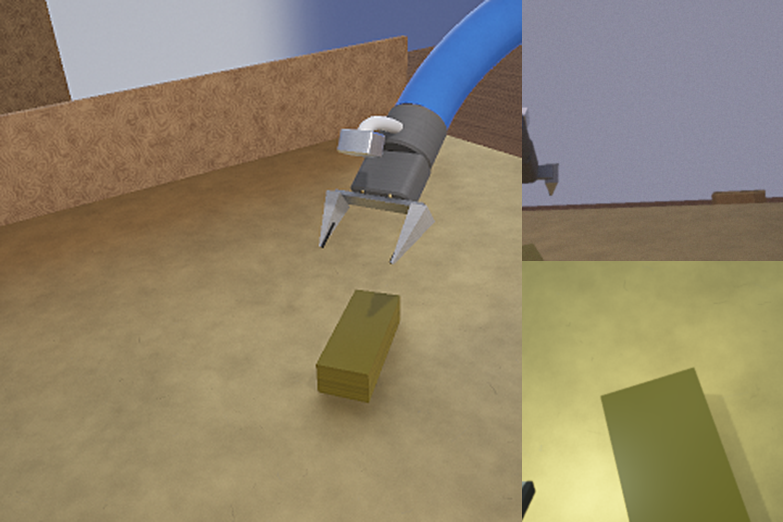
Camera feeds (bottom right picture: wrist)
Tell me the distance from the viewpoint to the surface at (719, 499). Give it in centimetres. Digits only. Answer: 18.4
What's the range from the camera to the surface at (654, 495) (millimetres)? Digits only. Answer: 190
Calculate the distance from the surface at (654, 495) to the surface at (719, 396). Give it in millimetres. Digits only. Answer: 87
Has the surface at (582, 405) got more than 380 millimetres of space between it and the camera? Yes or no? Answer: No.
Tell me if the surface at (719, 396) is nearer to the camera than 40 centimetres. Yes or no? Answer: Yes.
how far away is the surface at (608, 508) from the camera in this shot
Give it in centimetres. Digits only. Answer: 22.9
